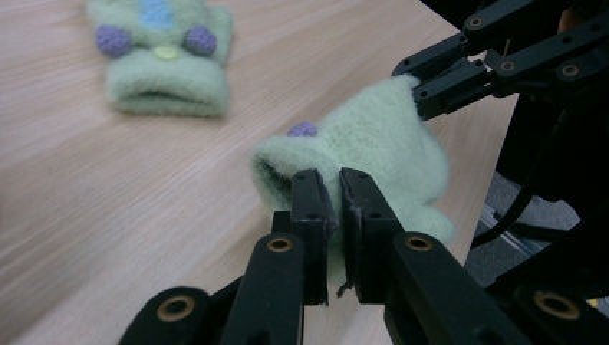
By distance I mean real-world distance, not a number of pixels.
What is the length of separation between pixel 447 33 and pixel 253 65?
0.263m

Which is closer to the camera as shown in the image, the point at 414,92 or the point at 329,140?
the point at 329,140

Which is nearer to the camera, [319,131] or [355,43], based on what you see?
[319,131]

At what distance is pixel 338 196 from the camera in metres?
0.100

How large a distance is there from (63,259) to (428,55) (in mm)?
184

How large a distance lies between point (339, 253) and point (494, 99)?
30.0cm

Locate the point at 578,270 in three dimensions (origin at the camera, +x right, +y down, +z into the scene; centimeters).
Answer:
(29.7, 10.7, 33.6)

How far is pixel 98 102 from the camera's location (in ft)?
0.504

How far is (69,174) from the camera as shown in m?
0.131

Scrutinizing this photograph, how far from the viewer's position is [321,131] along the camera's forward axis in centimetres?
12.6

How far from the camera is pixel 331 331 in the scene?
0.444 ft

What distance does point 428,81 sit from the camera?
153 mm

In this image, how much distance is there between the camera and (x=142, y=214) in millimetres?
133

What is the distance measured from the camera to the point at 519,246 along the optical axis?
1170mm

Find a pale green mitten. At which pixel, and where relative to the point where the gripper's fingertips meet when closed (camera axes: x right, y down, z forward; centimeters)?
(374, 137), offset (1.7, -2.1, 0.8)

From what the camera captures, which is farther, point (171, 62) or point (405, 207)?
point (171, 62)

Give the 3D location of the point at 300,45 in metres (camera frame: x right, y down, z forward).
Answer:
(-0.003, -0.099, 0.242)

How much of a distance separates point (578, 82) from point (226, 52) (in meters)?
0.180
